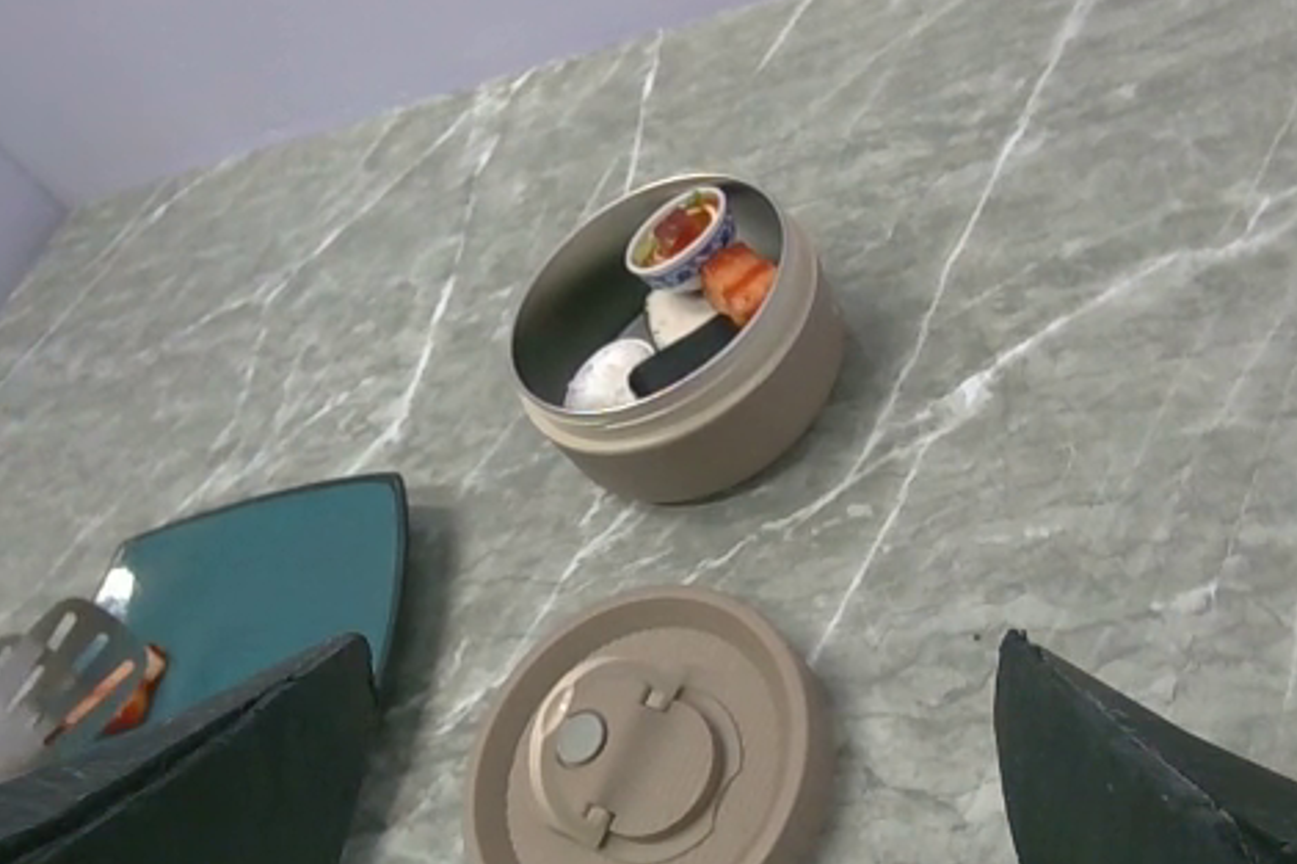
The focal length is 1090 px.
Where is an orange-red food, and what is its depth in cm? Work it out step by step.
Position in the image: (735, 280)
Endpoints: (713, 305), (760, 258)
Apparent size = √((760 − 713)² + (305 − 258)²) = 66 px
Real size ≈ 2.2 cm
Distance from the camera = focal length × real size / apparent size = 1090 × 2.2 / 66 = 36.3 cm
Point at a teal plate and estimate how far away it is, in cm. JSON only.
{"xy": [249, 583], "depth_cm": 44.7}
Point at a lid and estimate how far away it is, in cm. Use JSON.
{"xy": [649, 771], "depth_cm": 31.4}
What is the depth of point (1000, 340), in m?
0.37
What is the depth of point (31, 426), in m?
0.66
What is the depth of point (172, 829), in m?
0.10
